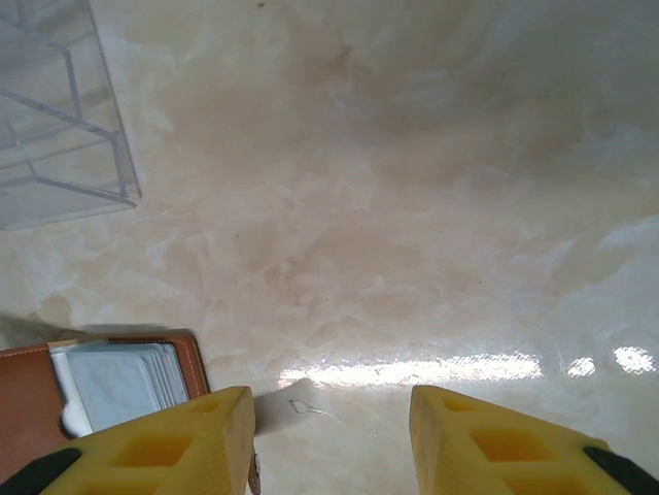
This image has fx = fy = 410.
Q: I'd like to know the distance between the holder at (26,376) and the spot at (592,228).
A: Approx. 296 millimeters.
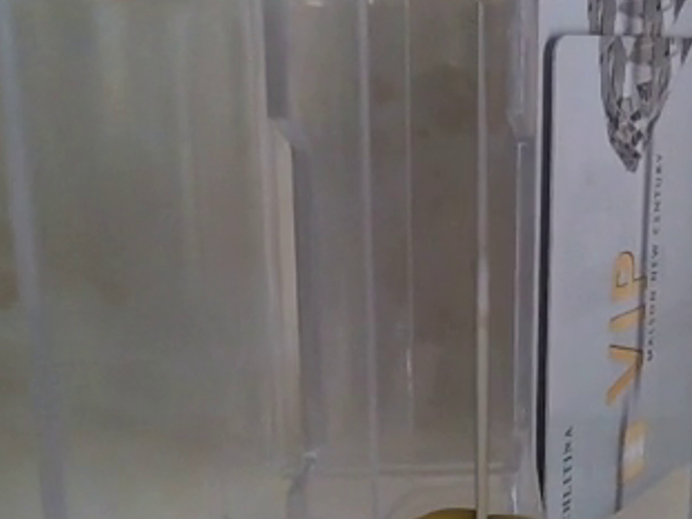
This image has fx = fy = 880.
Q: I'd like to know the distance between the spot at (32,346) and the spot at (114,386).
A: Approx. 19 millimeters.
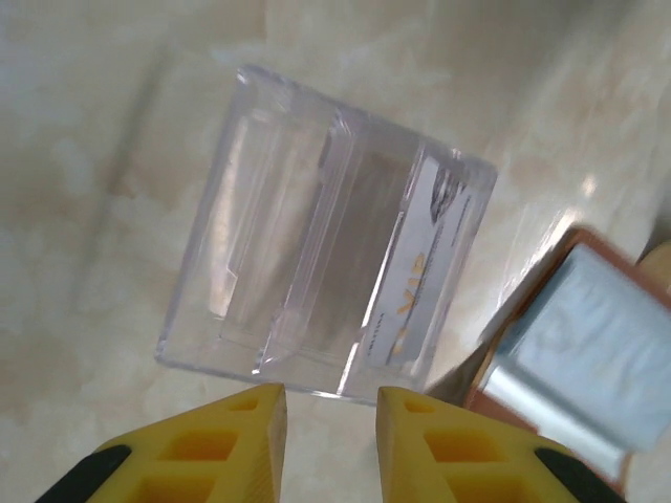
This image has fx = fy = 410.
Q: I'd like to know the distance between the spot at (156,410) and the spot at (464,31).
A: Approx. 238 millimeters.
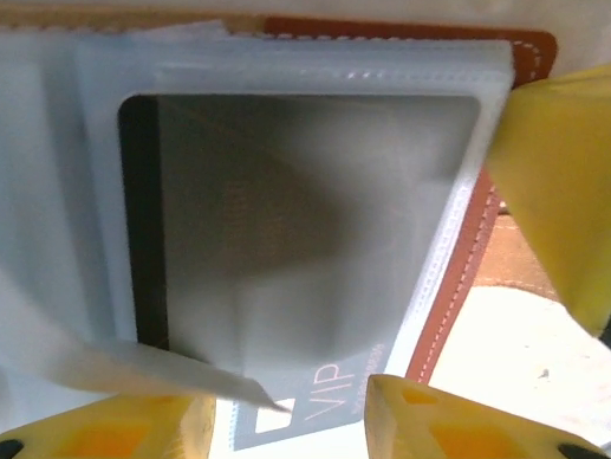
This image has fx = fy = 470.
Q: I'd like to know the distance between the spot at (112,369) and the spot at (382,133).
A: Approx. 59 millimeters.
